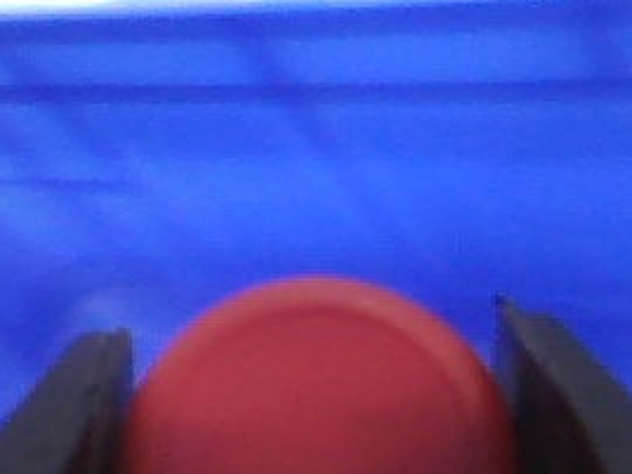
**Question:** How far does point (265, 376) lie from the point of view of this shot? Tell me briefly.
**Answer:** Looks like 11.0 cm.

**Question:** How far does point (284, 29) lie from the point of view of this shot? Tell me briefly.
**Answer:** Looks like 22.3 cm.

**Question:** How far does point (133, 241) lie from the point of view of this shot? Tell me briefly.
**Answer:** Looks like 35.0 cm.

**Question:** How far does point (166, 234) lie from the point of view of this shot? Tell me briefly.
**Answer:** Looks like 33.8 cm.

